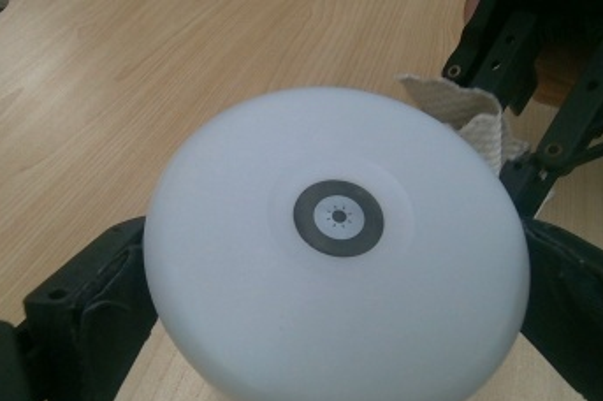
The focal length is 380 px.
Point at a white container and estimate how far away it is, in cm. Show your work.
Position in the image: (336, 248)
Edge pixels: (145, 255), (526, 255)
Span in the image = 526 - 145 = 381 px
Real span ≈ 7.3 cm
Distance = focal length · real span / span in the image = 380 · 7.3 / 381 = 7.3 cm
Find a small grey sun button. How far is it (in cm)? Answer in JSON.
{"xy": [340, 215], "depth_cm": 7.1}
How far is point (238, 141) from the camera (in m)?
0.08
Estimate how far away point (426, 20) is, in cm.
33.5
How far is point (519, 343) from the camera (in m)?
0.19
